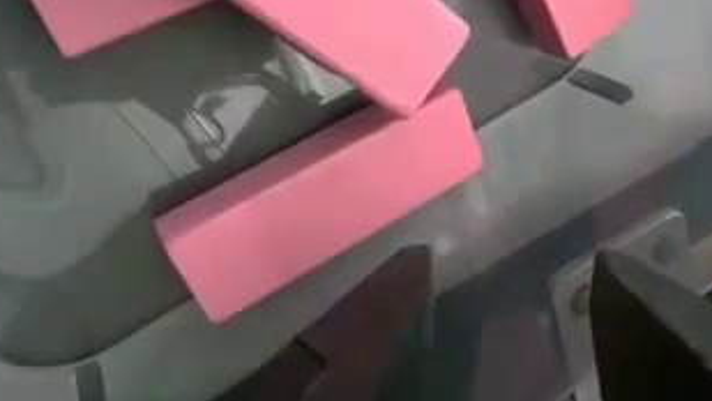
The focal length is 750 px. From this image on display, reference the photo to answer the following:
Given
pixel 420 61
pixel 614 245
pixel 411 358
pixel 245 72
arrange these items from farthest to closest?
pixel 614 245, pixel 245 72, pixel 420 61, pixel 411 358

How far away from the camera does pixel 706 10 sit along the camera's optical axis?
0.22 meters

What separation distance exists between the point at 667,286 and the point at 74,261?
0.14 meters

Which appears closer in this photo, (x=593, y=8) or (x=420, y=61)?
(x=420, y=61)

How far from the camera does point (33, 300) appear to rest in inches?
7.02

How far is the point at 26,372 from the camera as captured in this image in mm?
184

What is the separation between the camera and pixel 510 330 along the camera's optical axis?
0.20m

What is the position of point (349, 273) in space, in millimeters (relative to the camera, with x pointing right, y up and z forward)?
(-1, -19, 205)

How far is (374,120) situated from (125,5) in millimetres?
62

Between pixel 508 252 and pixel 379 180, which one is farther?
pixel 508 252

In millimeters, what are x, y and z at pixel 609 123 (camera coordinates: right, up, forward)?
(78, 24, 221)

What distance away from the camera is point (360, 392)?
2.59 inches

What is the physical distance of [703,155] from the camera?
0.784 ft

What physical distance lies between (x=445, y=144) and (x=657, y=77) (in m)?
0.09

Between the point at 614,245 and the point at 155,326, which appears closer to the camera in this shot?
the point at 155,326

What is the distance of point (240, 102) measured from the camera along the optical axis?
0.586 ft

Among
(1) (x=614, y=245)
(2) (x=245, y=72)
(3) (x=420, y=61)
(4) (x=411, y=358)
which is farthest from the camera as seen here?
(1) (x=614, y=245)

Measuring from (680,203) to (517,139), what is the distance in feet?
0.23

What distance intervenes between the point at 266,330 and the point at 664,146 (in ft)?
0.45

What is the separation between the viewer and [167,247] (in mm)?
169

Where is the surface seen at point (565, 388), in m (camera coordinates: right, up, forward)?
(0.050, -0.045, 0.175)

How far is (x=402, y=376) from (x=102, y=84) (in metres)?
0.12

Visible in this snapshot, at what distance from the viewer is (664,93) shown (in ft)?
0.74
